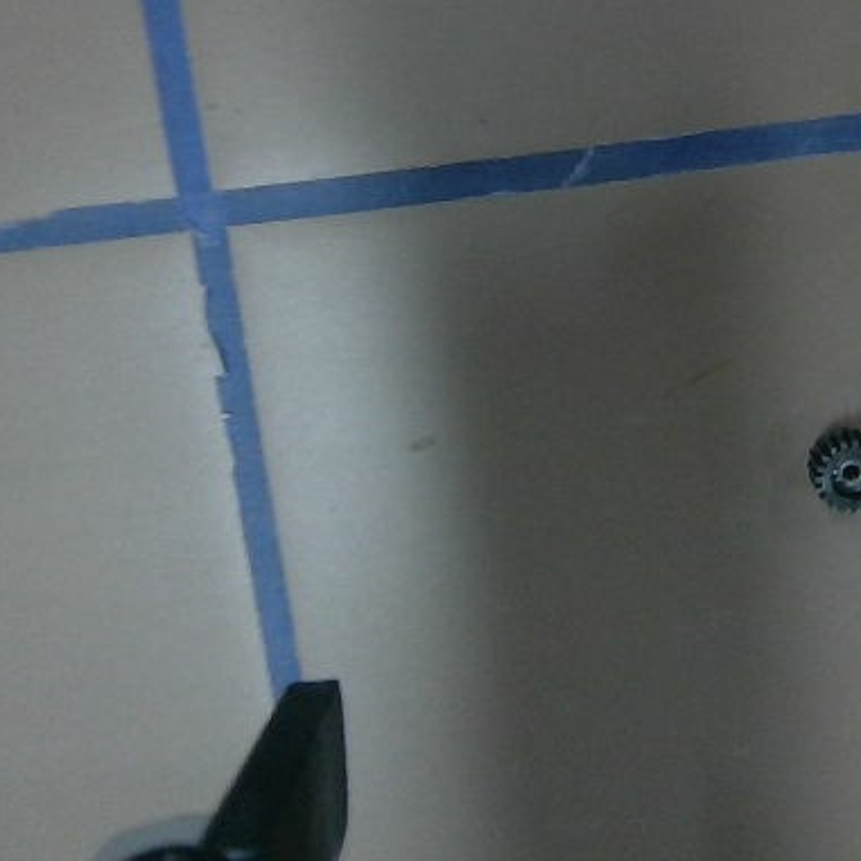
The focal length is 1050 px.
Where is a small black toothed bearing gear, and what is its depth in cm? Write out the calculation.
Position in the image: (848, 466)
Edge pixels: (850, 428), (850, 511)
Size in pixels = 511 - 428 = 83 px
Actual size ≈ 2.5 cm
Depth = focal length * actual size / size in pixels = 1050 * 2.5 / 83 = 31.6 cm
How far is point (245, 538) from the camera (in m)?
0.310
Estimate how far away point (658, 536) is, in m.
0.308
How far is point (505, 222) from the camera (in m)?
0.288
